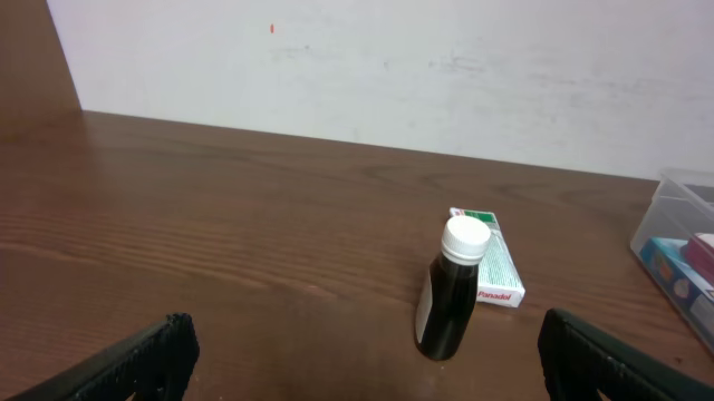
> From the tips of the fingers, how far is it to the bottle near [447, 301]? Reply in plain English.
I'd put it at 6.6 inches.
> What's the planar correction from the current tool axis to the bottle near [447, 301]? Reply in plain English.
It's 2.4 inches to the right and 3.9 inches down in the gripper's frame.
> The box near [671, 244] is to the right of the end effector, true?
Yes
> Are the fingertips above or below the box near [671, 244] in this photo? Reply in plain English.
The fingertips appear below the box near [671, 244] in the photo.
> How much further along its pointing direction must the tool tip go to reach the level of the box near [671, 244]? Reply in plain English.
9.6 inches along the approach axis.
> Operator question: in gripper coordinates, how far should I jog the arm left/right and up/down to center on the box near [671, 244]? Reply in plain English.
The in-plane displacement from the gripper axis to the box near [671, 244] amounts to 12.7 inches to the right and 5.2 inches down.
